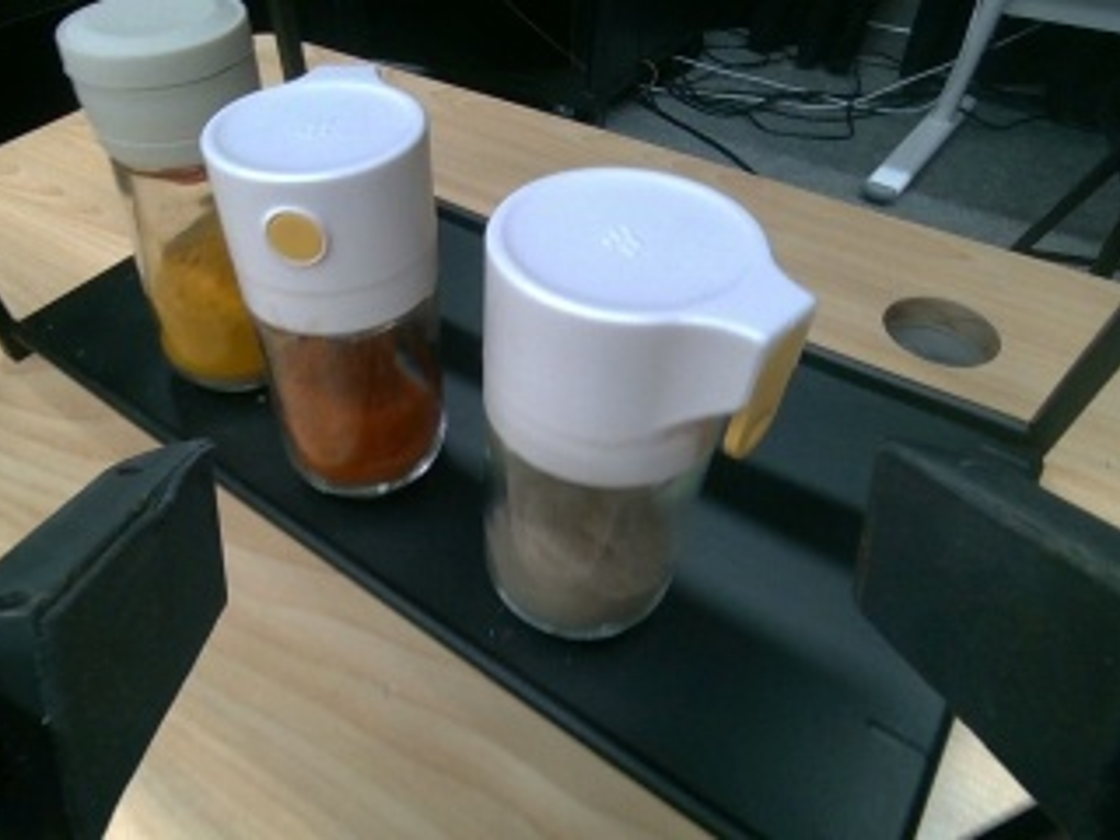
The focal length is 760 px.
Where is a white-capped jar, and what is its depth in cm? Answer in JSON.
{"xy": [649, 313], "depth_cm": 14.2}
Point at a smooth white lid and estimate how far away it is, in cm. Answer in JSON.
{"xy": [159, 54], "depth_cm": 21.6}
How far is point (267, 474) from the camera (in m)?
0.286
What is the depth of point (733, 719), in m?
0.218
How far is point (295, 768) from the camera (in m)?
0.226
